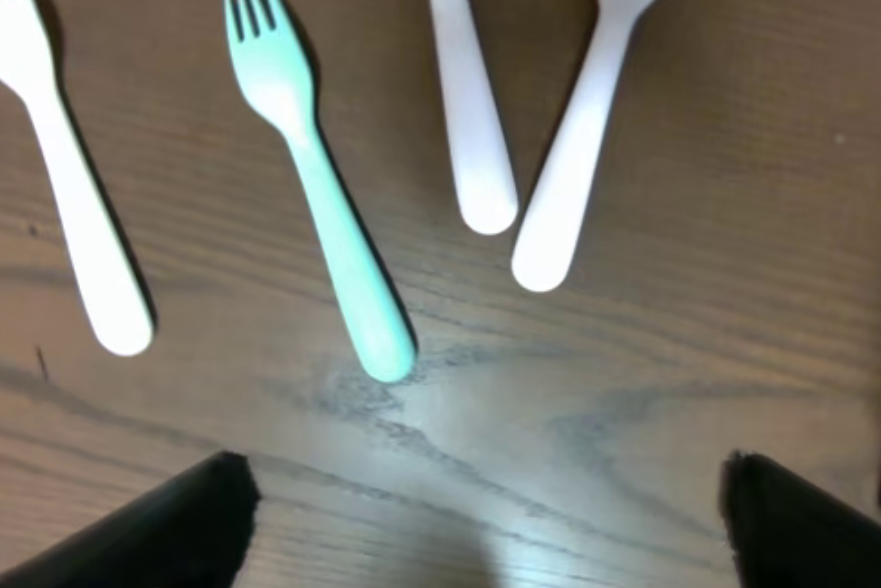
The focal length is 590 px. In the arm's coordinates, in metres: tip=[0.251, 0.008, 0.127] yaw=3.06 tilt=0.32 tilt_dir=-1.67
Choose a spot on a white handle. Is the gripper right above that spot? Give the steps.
White handle: pixel (482, 165)
Where the gripper would land: (479, 314)
Error right in the image ≈ 0.000 m
Error up in the image ≈ 0.058 m
Image right, in the arm's axes = (cos(yaw), sin(yaw)) = (cos(3.06), sin(3.06)) = (-0.997, 0.082)
Image up, in the arm's axes = (-sin(yaw), cos(yaw)) = (-0.082, -0.997)
Move = error right × image right + error up × image up = 0.000 × (-0.997, 0.082) + 0.058 × (-0.082, -0.997) = (-0.005, -0.058) m
Target = tip + move = (0.251, 0.008) + (-0.005, -0.058) = (0.246, -0.050) m
Distance to move = √((-0.005)² + (-0.058)²) = 0.058 m
Lined up (within 0.02 m)? 0.058 ≥ 0.02, so no
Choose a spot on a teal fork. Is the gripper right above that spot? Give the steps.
Teal fork: pixel (268, 58)
Where the gripper would land: (479, 314)
Error right in the image ≈ -0.076 m
Error up in the image ≈ 0.095 m
Image right, in the arm's axes = (cos(yaw), sin(yaw)) = (cos(3.06), sin(3.06)) = (-0.997, 0.082)
Image up, in the arm's axes = (-sin(yaw), cos(yaw)) = (-0.082, -0.997)
Move = error right × image right + error up × image up = -0.076 × (-0.997, 0.082) + 0.095 × (-0.082, -0.997) = (0.068, -0.101) m
Target = tip + move = (0.251, 0.008) + (0.068, -0.101) = (0.319, -0.093) m
Distance to move = √(0.068² + (-0.101)²) = 0.122 m
Lined up (within 0.02 m)? 0.122 ≥ 0.02, so no
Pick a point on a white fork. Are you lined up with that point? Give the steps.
White fork: pixel (2, 20)
Where the gripper would land: (479, 314)
Error right in the image ≈ -0.172 m
Error up in the image ≈ 0.108 m
Image right, in the arm's axes = (cos(yaw), sin(yaw)) = (cos(3.06), sin(3.06)) = (-0.997, 0.082)
Image up, in the arm's axes = (-sin(yaw), cos(yaw)) = (-0.082, -0.997)
Move = error right × image right + error up × image up = -0.172 × (-0.997, 0.082) + 0.108 × (-0.082, -0.997) = (0.163, -0.122) m
Target = tip + move = (0.251, 0.008) + (0.163, -0.122) = (0.414, -0.114) m
Distance to move = √(0.163² + (-0.122)²) = 0.204 m
Lined up (within 0.02 m)? 0.204 ≥ 0.02, so no
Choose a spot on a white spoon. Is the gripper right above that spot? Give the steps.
White spoon: pixel (534, 252)
Where the gripper would land: (479, 314)
Error right in the image ≈ 0.021 m
Error up in the image ≈ 0.026 m
Image right, in the arm's axes = (cos(yaw), sin(yaw)) = (cos(3.06), sin(3.06)) = (-0.997, 0.082)
Image up, in the arm's axes = (-sin(yaw), cos(yaw)) = (-0.082, -0.997)
Move = error right × image right + error up × image up = 0.021 × (-0.997, 0.082) + 0.026 × (-0.082, -0.997) = (-0.023, -0.024) m
Target = tip + move = (0.251, 0.008) + (-0.023, -0.024) = (0.228, -0.016) m
Distance to move = √((-0.023)² + (-0.024)²) = 0.033 m
Lined up (within 0.02 m)? 0.033 ≥ 0.02, so no
